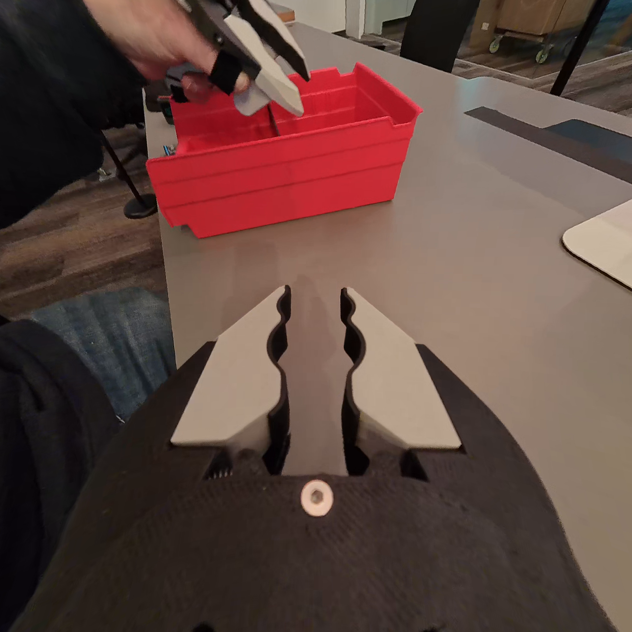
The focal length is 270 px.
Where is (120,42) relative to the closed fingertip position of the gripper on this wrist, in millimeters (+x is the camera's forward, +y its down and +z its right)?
(80, -226, -172)

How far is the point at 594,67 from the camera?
2.44m

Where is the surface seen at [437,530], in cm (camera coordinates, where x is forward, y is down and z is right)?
(4.6, 3.7, 2.1)

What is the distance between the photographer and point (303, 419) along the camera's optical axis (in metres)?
0.20

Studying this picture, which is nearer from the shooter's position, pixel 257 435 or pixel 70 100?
pixel 257 435

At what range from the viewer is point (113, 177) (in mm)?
2007

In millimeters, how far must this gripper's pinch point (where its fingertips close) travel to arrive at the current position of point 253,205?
217

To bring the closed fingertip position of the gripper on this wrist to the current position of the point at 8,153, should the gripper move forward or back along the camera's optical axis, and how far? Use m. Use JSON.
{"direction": "forward", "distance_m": 0.078}

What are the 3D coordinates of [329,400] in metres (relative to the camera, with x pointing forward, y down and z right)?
(0.211, 0.067, 0.011)

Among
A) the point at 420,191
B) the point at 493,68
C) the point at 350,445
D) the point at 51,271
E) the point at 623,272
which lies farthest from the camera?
the point at 493,68

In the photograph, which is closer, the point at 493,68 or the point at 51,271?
the point at 51,271

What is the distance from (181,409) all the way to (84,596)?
0.04 meters

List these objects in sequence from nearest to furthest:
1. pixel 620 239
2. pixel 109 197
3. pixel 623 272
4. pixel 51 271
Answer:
pixel 623 272, pixel 620 239, pixel 51 271, pixel 109 197

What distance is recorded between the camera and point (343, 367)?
0.742 feet

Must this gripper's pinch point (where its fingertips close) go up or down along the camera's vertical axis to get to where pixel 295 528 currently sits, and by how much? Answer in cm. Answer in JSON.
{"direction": "down", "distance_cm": 5.1}

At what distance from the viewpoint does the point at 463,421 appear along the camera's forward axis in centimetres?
6.8

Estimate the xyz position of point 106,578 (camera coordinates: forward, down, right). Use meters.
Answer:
(0.040, 0.040, -0.032)

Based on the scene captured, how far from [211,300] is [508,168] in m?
0.45

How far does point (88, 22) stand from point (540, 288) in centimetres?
45.9

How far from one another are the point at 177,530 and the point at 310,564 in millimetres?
23

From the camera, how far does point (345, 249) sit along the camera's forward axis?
0.31m

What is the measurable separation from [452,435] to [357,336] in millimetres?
45

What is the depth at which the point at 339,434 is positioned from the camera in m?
0.20

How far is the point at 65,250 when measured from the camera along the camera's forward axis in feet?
5.01

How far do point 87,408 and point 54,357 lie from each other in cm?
7.3

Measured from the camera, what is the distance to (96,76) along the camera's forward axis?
23.9 cm

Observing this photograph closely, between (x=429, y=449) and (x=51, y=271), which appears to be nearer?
(x=429, y=449)
